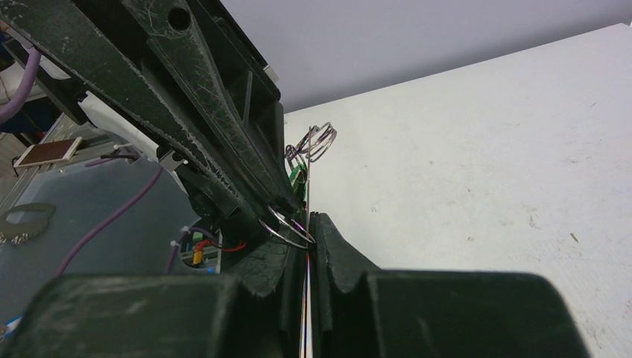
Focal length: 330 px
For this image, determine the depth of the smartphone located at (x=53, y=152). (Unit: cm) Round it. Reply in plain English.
It's roughly 76 cm from the lens.
